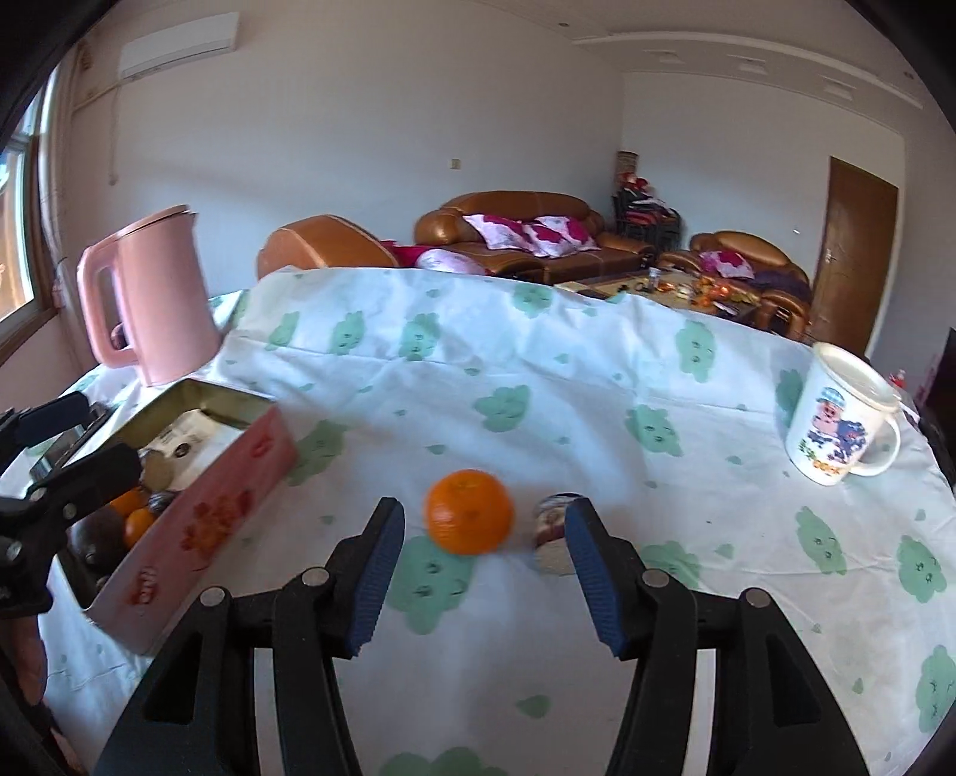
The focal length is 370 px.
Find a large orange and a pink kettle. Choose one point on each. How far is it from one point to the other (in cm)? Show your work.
Large orange: at (469, 513), depth ≈ 17.2 cm
Pink kettle: at (171, 329), depth ≈ 32.3 cm
Difference in the image plane ≈ 40.7 cm
Depth difference = 32.3 - 17.2 = 15.1 cm
Distance = √(difference in the image plane² + depth difference²) = √(40.7² + 15.1²) = 43.4 cm
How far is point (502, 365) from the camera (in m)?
0.35
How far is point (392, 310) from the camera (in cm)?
39.5
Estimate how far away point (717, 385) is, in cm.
30.4
